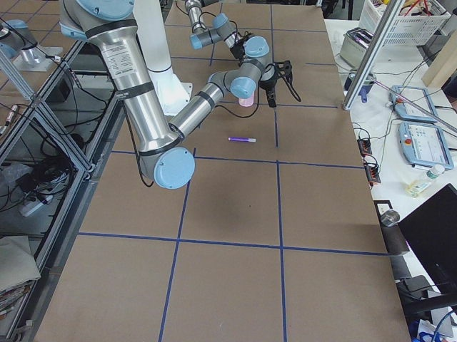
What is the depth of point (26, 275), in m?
1.554
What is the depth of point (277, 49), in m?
1.779
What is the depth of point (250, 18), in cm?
203.7
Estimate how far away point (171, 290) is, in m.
0.922
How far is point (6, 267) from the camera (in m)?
1.542
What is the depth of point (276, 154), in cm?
127.1
